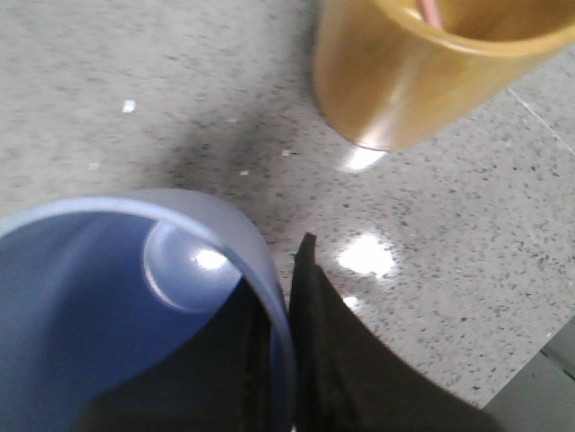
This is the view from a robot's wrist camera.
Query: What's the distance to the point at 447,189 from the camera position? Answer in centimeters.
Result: ~23.1 centimeters.
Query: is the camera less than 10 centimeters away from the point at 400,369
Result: Yes.
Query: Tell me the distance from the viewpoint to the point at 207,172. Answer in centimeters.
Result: ~23.2 centimeters.
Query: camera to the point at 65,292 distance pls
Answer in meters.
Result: ~0.123 meters.
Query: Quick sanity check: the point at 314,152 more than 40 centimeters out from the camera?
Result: No.
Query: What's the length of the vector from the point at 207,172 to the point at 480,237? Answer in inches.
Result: ~5.7 inches.
